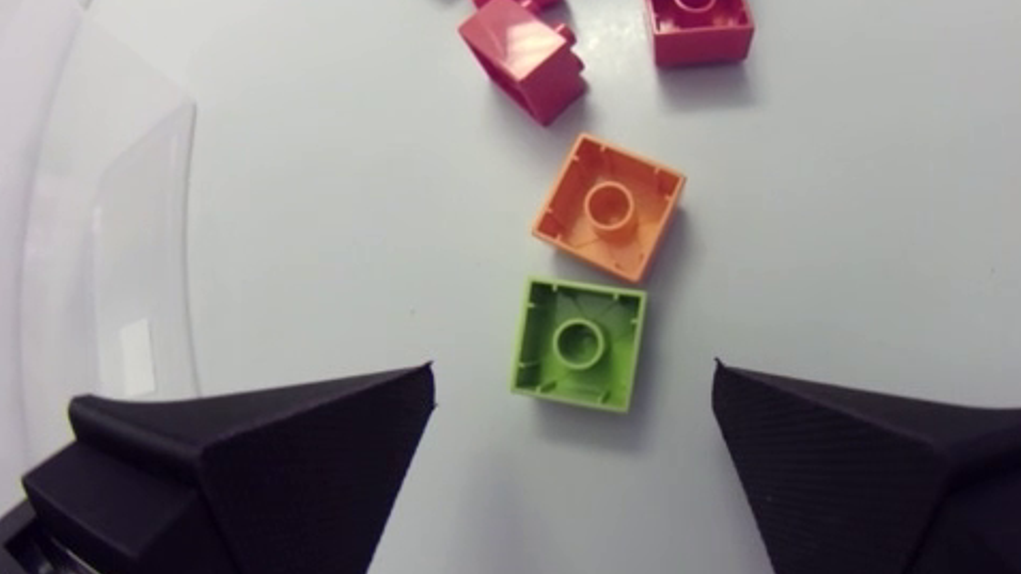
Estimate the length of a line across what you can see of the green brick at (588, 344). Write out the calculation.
Physical size ≈ 3.2 cm
Edge pixels: (519, 334), (637, 352)
Size in pixels = √((637 − 519)² + (352 − 334)²) = 119 px
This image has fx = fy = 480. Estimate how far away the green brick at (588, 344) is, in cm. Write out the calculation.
Distance from the camera = focal length × physical size ÷ size in pixels = 480 × 3.2 ÷ 119 = 12.9 cm
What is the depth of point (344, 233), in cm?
16.6
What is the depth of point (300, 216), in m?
0.171
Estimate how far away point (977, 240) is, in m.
0.125
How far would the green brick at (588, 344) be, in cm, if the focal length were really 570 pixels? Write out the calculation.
Distance from the camera = focal length × physical size ÷ size in pixels = 570 × 3.2 ÷ 119 = 15.3 cm
